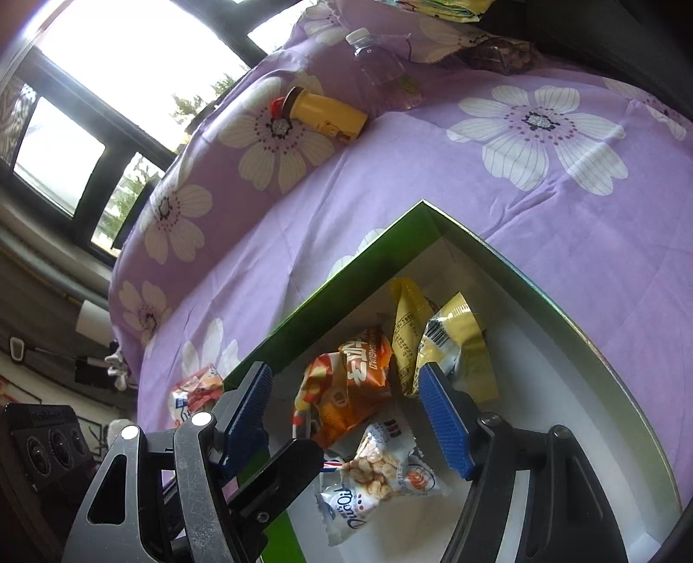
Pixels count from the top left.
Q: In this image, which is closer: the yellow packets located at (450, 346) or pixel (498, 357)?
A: yellow packets located at (450, 346)
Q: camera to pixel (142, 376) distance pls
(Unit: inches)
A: 20.2
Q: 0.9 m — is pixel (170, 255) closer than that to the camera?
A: yep
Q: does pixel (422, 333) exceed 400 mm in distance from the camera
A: nope
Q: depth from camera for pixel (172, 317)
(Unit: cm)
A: 52.8
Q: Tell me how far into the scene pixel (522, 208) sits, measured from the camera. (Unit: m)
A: 0.180
